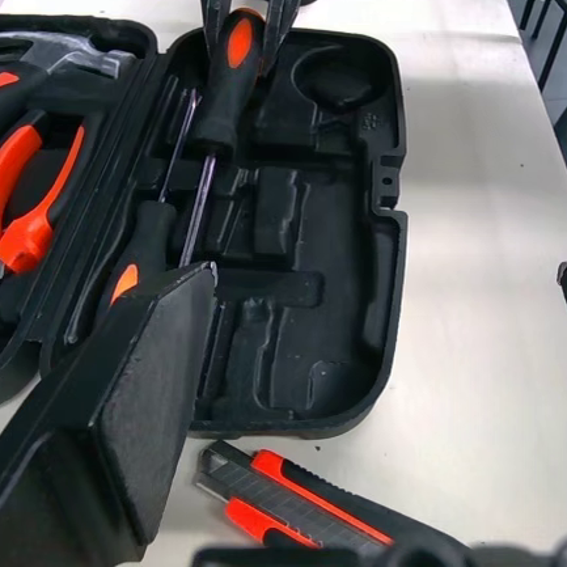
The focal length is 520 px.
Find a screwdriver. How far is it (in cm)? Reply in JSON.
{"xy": [238, 50], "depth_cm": 28.2}
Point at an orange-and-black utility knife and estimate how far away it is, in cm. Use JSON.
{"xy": [286, 507], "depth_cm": 18.3}
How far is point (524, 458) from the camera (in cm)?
20.5
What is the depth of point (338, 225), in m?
0.253
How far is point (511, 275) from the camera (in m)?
0.253
